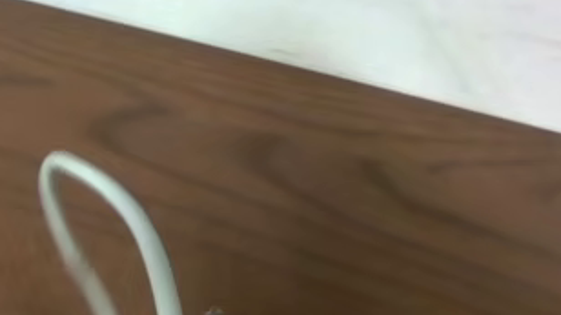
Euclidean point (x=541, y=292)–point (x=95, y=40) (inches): 12
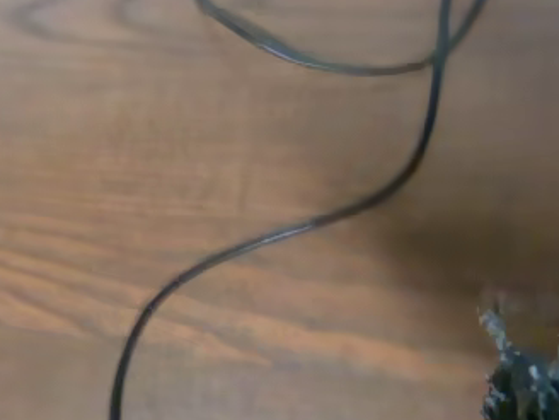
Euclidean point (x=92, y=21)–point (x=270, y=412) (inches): 12
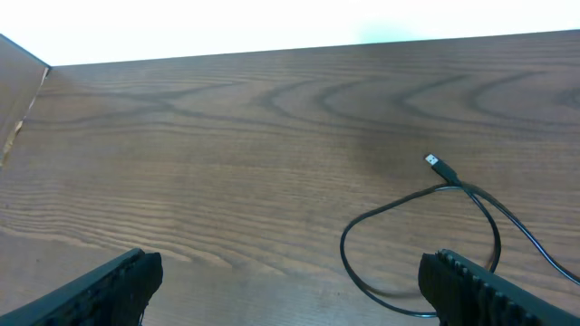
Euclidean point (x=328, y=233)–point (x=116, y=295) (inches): 13
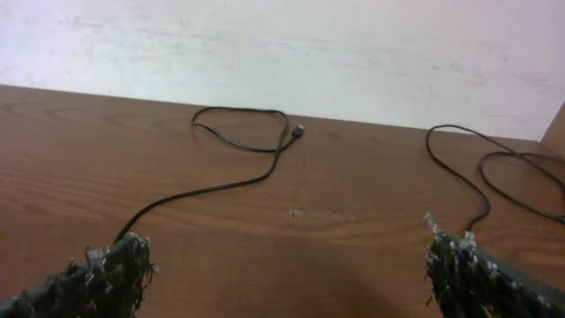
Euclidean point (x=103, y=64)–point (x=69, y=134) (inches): 8
